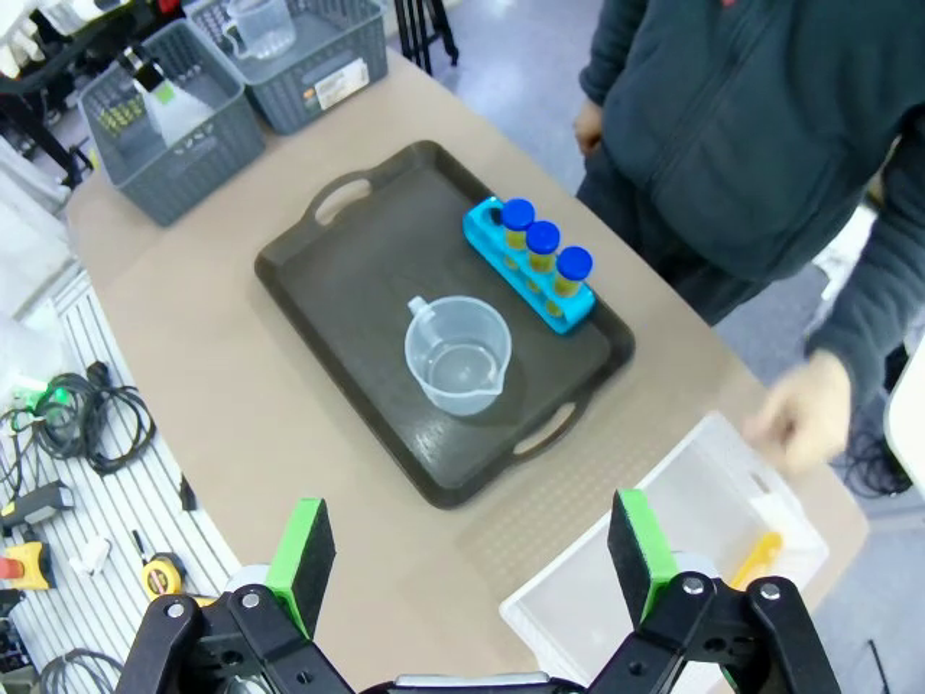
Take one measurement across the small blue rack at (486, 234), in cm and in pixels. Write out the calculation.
Real size ~ 17.5 cm
Edge pixels: (472, 209), (581, 319)
Size in the image = sqrt((581 - 472)**2 + (319 - 209)**2) = 155 px
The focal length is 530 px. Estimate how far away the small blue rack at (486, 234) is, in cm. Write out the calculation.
Depth = focal length * real size / size in the image = 530 * 17.5 / 155 = 59.8 cm
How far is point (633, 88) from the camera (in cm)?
54.2
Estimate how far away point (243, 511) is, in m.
0.547
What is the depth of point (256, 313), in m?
0.619
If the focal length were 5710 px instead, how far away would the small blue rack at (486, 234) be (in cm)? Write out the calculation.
Depth = focal length * real size / size in the image = 5710 * 17.5 / 155 = 644.7 cm
